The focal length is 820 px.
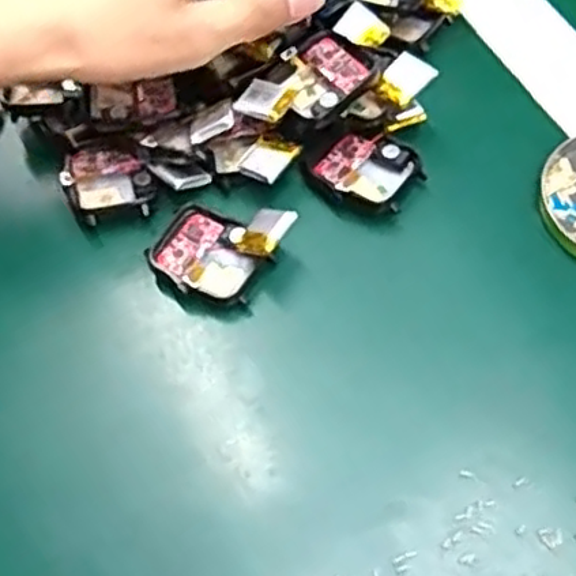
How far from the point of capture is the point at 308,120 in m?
0.346

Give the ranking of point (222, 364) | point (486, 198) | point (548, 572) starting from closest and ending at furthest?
point (548, 572) → point (222, 364) → point (486, 198)

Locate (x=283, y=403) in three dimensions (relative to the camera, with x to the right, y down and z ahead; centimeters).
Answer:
(-0.1, 4.5, 31.4)

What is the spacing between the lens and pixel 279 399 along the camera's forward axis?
315 mm

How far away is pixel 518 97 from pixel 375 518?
207 mm

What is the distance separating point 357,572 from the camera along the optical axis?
11.01 inches

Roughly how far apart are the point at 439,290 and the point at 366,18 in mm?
130

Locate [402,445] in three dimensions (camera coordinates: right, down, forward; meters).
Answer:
(0.043, 0.059, 0.303)

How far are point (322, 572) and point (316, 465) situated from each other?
40mm

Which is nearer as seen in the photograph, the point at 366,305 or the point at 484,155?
the point at 366,305

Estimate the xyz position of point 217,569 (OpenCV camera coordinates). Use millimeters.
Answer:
(-25, 99, 282)

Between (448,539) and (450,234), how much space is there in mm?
130

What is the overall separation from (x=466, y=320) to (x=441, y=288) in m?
0.017

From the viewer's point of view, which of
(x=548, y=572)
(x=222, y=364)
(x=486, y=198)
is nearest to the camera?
(x=548, y=572)

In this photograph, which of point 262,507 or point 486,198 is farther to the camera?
point 486,198

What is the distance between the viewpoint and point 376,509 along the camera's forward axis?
0.290 meters

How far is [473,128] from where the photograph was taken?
1.232 ft

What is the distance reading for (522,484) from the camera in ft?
0.959

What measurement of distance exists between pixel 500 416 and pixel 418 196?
0.344ft

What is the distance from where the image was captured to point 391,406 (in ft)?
1.022

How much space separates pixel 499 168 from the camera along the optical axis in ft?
1.197

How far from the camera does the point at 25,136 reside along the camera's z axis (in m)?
0.389
